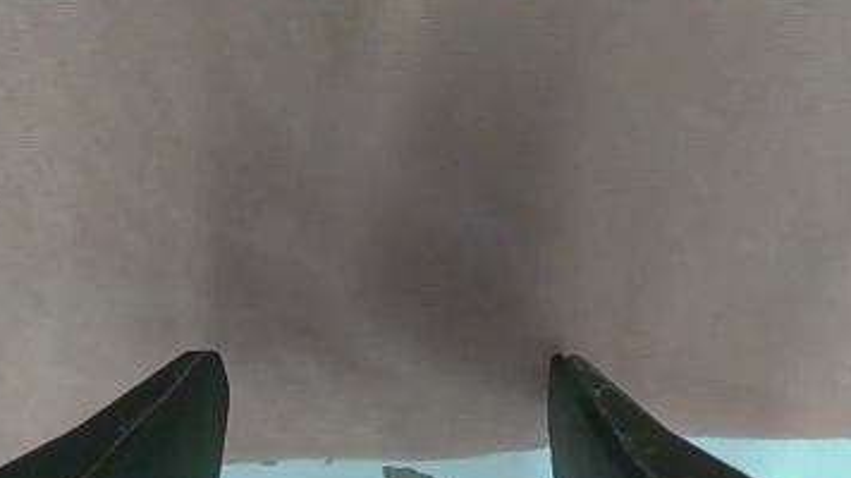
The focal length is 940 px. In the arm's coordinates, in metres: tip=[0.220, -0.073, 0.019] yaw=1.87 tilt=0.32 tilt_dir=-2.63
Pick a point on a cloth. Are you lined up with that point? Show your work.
Cloth: at (386, 17)
Going straight down, the gripper lands at: (391, 328)
Offset right in the picture ~ 0.000 m
Offset up in the picture ~ 0.054 m
Picture right, in the arm's axes = (cos(yaw), sin(yaw)) = (cos(1.87), sin(1.87)) = (-0.295, 0.956)
Picture up, in the arm's axes = (-sin(yaw), cos(yaw)) = (-0.956, -0.295)
Move = offset right * picture right + offset up * picture up = 0.000 * (-0.295, 0.956) + 0.054 * (-0.956, -0.295) = (-0.052, -0.016) m
New position = tip + move = (0.220, -0.073) + (-0.052, -0.016) = (0.168, -0.089) m
Distance to move = sqrt((-0.052)**2 + (-0.016)**2) = 0.054 m
Lined up (within 0.02 m)? 0.054 >= 0.02, so no
